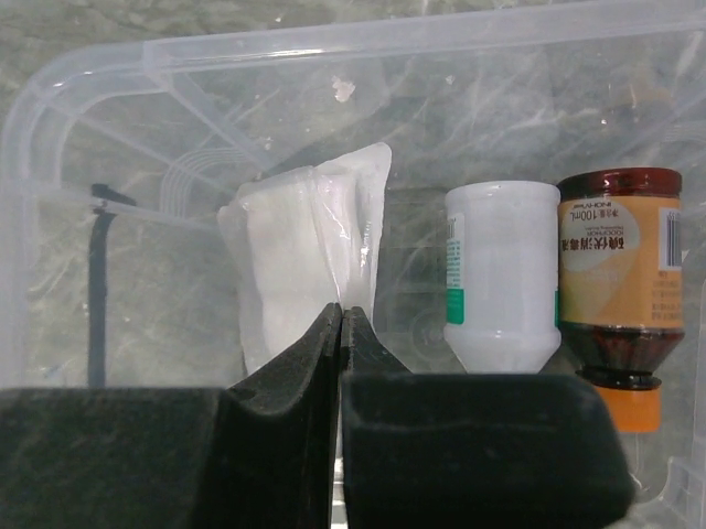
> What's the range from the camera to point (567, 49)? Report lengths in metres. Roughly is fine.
It's 0.21 metres away.
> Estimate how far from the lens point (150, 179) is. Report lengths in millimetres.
I'd say 232 millimetres.
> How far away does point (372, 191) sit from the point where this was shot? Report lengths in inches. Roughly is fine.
Looks like 6 inches.
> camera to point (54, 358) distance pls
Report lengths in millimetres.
The depth is 234 millimetres.
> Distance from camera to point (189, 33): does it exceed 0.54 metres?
no
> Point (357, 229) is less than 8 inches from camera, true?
yes
